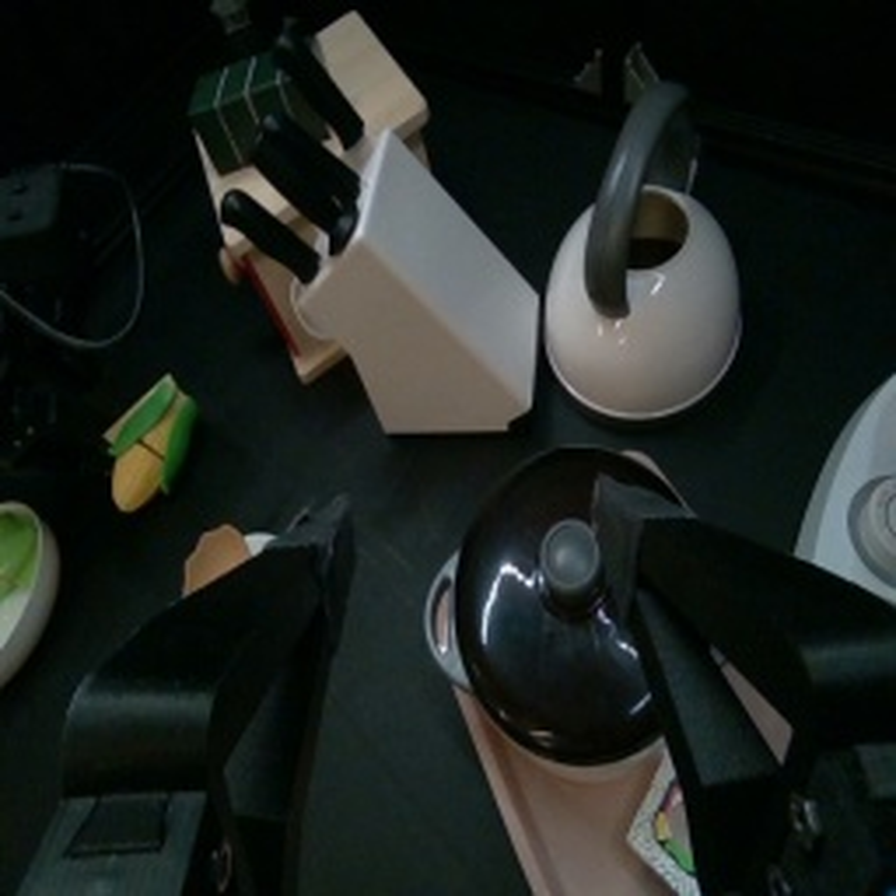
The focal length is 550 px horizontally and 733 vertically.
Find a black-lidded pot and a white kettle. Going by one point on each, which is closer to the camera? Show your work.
Black-lidded pot: at (523, 621), depth: about 23.6 cm
White kettle: at (642, 306), depth: about 30.1 cm
Comparison: 23.6 < 30.1
Answer: black-lidded pot
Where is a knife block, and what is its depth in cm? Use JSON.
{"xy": [439, 330], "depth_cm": 31.4}
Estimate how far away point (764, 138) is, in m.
0.39
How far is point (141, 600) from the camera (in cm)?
38.5
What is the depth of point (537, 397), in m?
0.37
